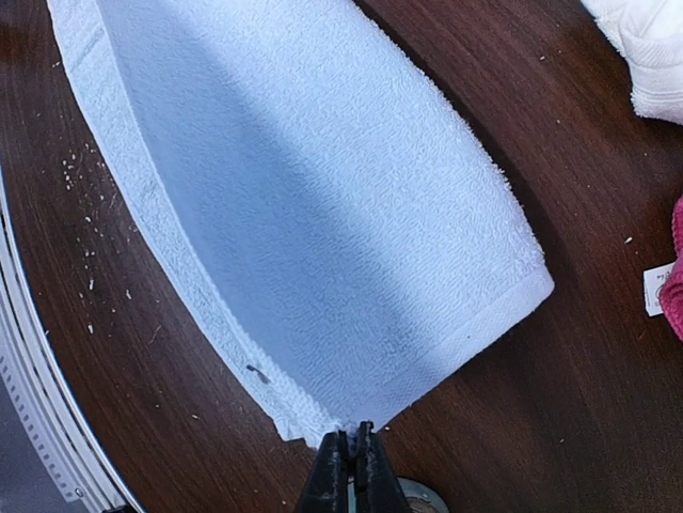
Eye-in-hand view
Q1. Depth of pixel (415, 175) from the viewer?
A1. 159 millimetres.

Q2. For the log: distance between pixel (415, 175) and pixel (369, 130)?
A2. 30 millimetres.

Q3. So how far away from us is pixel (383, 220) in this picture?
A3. 162 millimetres.

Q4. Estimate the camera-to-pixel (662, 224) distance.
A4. 144 millimetres.

